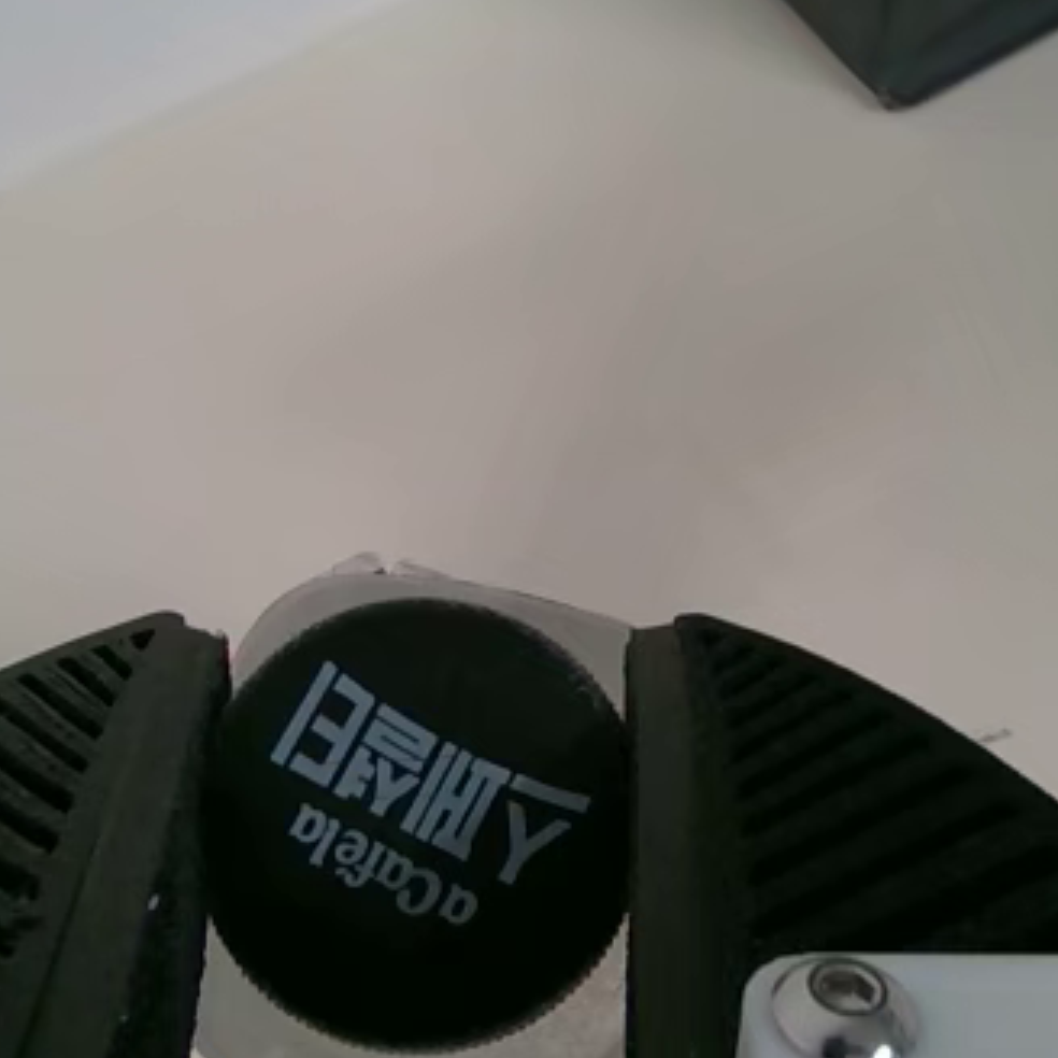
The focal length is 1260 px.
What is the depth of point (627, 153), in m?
0.422
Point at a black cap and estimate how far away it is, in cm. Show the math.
Location: (420, 778)
Edge pixels: (416, 601), (416, 1046)
Span in pixels = 1046 - 601 = 445 px
Physical span: about 3.8 cm
Depth = focal length * physical span / span in pixels = 1260 * 3.8 / 445 = 10.8 cm
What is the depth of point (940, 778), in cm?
9.6
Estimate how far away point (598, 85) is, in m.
0.435
